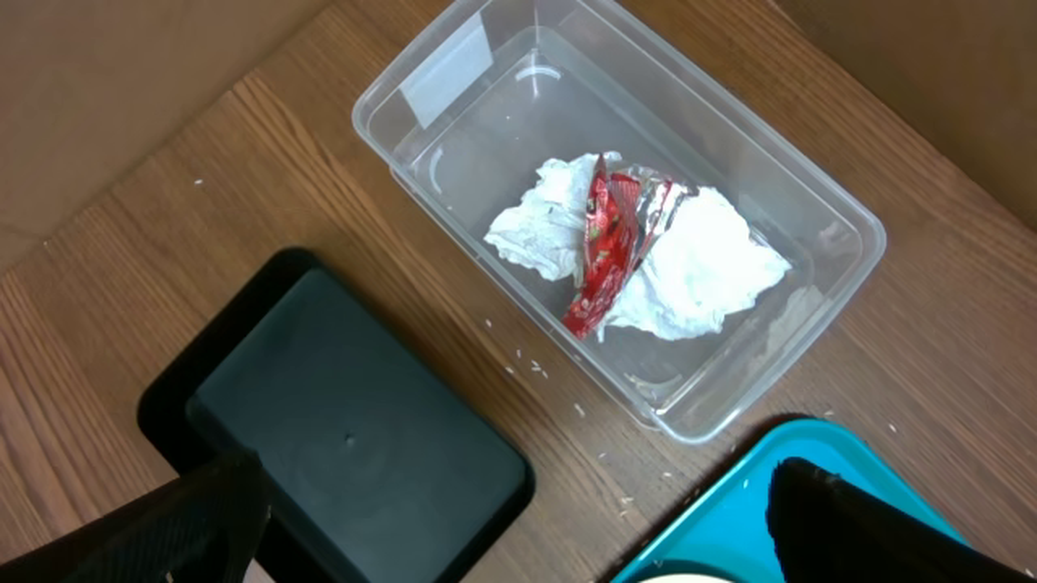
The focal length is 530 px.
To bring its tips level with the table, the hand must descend 12.9 inches.
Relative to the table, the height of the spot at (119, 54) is 3.4 inches.
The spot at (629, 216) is 2.7 inches above the table.
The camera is 16.8 inches above the table.
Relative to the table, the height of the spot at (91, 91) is 3.1 inches.
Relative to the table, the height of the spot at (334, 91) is 0.0 inches.
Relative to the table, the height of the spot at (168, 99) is 1.3 inches.
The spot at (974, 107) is 1.8 inches above the table.
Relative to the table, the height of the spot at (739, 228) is 0.8 inches.
